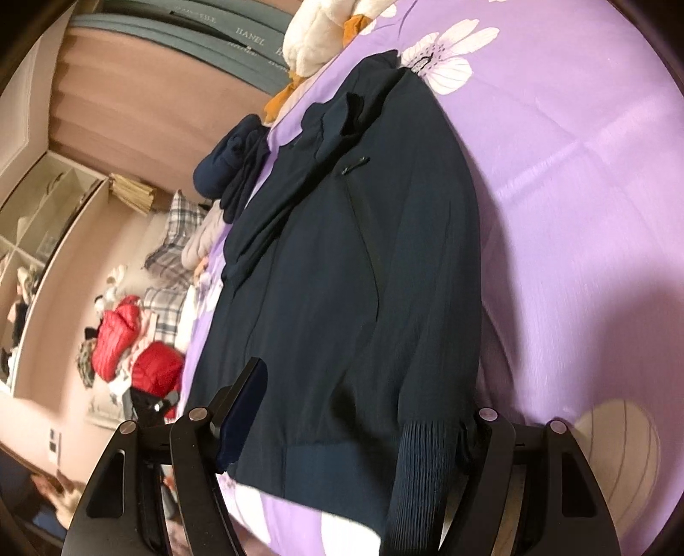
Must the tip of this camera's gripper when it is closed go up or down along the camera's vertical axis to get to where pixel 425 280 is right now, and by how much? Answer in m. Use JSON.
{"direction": "up", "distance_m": 0.042}

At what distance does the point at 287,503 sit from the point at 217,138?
1684 mm

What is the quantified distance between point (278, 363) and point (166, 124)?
1.692 meters

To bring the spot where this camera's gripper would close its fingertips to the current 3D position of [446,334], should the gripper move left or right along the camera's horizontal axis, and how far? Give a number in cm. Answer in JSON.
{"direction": "right", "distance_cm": 3.7}

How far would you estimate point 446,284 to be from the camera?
9.8cm

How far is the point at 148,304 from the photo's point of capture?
1004mm

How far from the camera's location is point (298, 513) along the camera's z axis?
0.129 metres

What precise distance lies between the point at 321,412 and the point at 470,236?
0.389ft

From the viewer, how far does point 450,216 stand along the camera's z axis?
111 mm

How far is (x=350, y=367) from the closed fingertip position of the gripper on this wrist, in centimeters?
0.9

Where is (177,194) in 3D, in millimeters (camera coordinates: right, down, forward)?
(-991, -597, 1281)

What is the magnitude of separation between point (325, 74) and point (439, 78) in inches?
18.14

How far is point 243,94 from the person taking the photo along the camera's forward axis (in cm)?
103.0

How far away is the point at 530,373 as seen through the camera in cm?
7.1

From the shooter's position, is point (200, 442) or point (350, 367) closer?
point (200, 442)

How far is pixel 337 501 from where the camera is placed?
0.104 m

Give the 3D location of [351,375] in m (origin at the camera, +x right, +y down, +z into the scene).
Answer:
(0.005, 0.043, 0.133)

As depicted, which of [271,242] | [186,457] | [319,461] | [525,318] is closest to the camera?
[186,457]

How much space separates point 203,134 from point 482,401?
1.725m

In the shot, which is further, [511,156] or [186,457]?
[511,156]

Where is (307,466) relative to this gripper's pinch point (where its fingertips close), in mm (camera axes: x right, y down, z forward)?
(-22, 67, 2)

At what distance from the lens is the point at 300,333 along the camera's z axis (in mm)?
190

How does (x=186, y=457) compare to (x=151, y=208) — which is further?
(x=151, y=208)

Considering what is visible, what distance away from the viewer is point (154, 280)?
1.061 meters

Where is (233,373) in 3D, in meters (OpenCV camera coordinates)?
(-0.128, 0.095, 0.283)

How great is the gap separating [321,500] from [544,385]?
126 mm

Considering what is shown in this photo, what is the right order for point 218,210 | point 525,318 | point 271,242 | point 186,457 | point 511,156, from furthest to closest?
point 218,210, point 271,242, point 511,156, point 525,318, point 186,457
